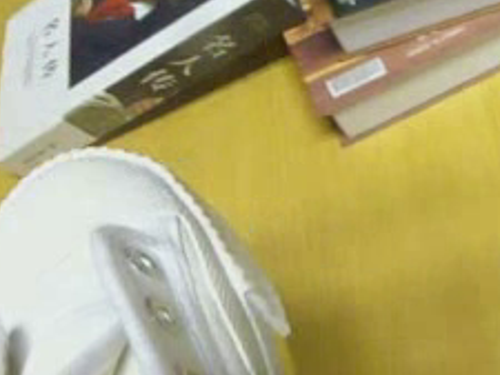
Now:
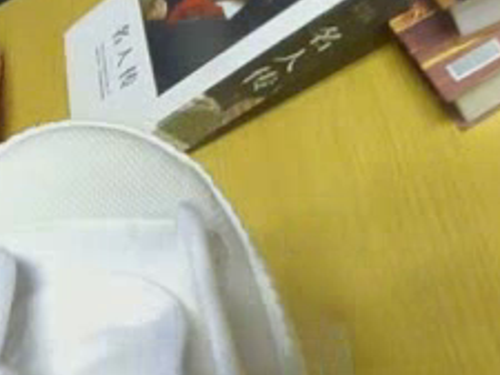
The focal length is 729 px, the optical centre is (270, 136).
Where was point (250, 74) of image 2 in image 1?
[148, 75]
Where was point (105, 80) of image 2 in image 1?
[30, 70]
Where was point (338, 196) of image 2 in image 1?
[217, 200]
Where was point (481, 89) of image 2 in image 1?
[360, 108]
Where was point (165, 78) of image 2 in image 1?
[77, 73]
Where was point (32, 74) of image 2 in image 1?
out of view
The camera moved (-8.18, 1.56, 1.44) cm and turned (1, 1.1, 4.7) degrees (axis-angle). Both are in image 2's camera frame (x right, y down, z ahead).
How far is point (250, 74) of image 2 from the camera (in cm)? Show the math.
Same point in image 1: (148, 75)
Lens distortion: too large to triangulate
Estimated depth ≈ 46.5 cm
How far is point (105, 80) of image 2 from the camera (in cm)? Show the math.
Same point in image 1: (30, 70)
Lens distortion: too large to triangulate
Estimated depth ≈ 53.6 cm
